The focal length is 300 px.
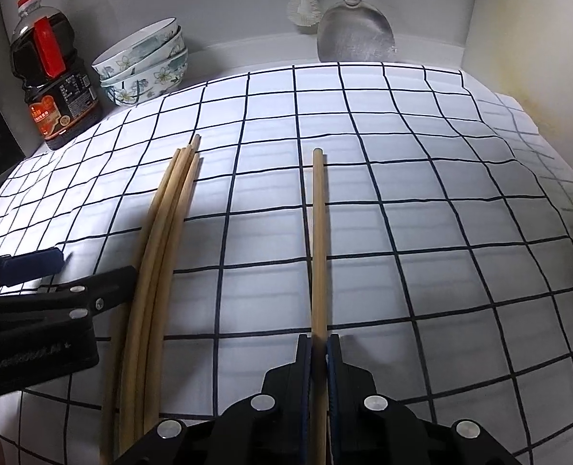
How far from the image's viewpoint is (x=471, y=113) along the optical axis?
24.6 cm

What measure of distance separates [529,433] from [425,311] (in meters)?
0.085

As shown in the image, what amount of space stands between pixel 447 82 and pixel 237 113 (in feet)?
0.745

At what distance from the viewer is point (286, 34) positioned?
0.354 m

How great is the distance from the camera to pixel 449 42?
343mm

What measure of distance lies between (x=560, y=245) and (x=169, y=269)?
253mm

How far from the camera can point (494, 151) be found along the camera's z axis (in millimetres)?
201

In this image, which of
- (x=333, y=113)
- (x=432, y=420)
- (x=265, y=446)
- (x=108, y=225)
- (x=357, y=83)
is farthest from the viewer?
(x=357, y=83)

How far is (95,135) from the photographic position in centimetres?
28.5

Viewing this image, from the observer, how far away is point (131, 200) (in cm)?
20.7

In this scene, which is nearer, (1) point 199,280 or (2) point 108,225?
(1) point 199,280

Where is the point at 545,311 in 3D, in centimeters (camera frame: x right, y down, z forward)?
(14.5, 3.8, 11.3)

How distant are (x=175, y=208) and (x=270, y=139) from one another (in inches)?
3.71

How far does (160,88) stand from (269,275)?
0.290 meters

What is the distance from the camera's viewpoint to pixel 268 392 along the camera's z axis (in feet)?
0.255

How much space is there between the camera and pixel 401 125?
233mm

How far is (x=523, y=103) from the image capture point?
254 millimetres

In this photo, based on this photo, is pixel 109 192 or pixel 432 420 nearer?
pixel 432 420

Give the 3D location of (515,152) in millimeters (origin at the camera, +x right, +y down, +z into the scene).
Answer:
(205, -84, 205)

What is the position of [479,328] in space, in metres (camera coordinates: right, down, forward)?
(0.095, 0.045, 0.117)

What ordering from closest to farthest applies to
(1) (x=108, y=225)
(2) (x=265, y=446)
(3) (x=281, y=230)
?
1. (2) (x=265, y=446)
2. (3) (x=281, y=230)
3. (1) (x=108, y=225)

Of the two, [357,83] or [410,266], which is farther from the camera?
[357,83]

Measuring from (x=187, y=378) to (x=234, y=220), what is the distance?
0.096 m
